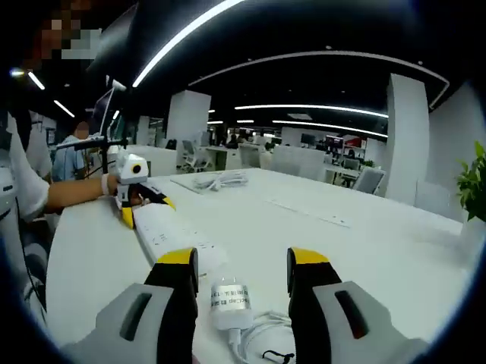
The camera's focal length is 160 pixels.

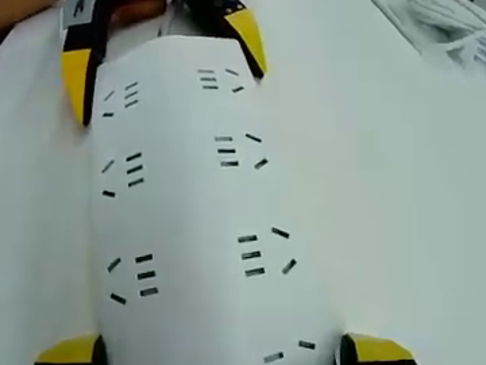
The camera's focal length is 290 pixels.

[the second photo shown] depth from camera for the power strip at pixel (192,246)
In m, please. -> 0.10
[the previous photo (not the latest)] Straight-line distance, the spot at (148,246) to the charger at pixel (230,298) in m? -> 0.15
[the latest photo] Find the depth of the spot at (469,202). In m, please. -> 0.16
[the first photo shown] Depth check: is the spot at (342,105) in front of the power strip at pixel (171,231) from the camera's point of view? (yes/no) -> No
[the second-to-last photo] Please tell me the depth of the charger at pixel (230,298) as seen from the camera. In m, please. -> 0.12
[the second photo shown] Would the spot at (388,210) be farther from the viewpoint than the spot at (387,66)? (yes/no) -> No
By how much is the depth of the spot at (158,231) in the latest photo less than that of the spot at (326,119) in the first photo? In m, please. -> 4.43
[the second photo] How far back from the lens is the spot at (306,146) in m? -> 0.16
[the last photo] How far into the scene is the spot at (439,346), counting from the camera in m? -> 0.12
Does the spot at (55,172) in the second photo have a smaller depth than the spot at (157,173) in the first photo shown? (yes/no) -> Yes
